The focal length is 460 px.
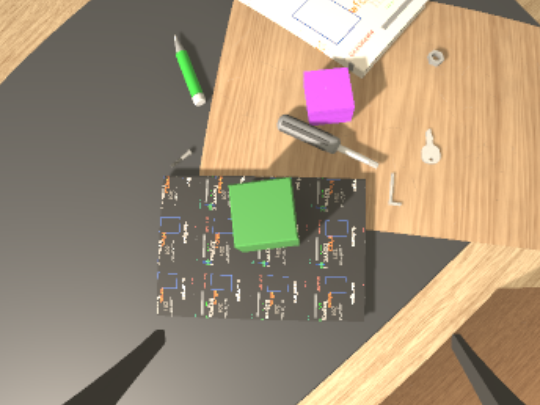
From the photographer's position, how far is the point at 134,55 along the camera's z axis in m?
0.51

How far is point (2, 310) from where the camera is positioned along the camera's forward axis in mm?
466

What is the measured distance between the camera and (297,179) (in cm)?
45.2

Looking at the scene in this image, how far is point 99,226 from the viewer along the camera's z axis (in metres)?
0.47

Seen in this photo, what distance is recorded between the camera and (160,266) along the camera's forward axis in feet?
1.47

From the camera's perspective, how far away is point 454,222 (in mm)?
443

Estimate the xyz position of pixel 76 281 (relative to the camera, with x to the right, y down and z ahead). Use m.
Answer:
(-0.213, 0.080, 0.464)

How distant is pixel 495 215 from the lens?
44.1 cm

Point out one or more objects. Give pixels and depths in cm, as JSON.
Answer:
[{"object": "screwdriver", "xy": [317, 138], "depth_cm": 45.1}, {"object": "nut", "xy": [434, 62], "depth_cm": 47.0}, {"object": "key", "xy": [429, 149], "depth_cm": 45.6}, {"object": "book", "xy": [262, 275], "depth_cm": 43.7}, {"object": "marker", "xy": [189, 74], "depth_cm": 48.3}, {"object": "block", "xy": [328, 96], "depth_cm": 43.7}]

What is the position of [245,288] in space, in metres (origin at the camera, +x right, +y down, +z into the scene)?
(-0.024, 0.082, 0.436)

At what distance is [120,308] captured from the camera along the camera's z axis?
455 mm
